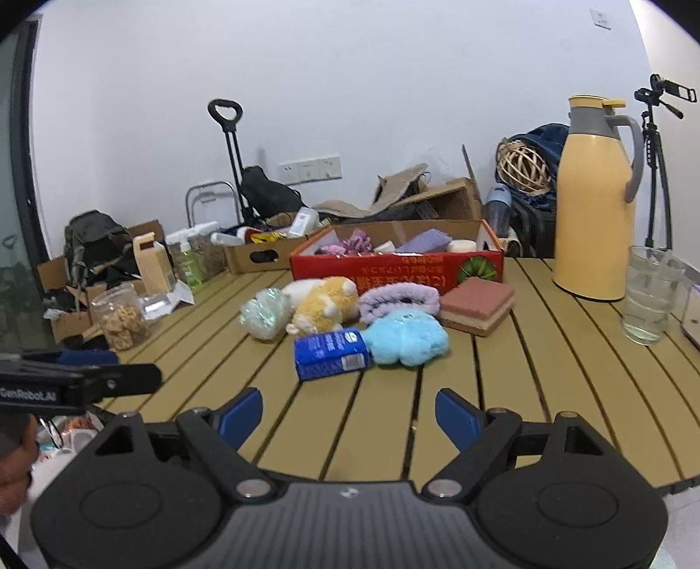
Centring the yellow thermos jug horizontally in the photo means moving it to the left.
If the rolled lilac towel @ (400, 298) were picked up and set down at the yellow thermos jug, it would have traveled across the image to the right.
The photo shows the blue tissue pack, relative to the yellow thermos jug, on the left.
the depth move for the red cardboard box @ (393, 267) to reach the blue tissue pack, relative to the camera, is closer
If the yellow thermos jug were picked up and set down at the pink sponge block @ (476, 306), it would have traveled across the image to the left.
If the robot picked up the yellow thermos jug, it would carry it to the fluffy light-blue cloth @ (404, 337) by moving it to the left in the frame.
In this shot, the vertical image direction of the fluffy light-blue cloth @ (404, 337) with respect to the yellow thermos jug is down.
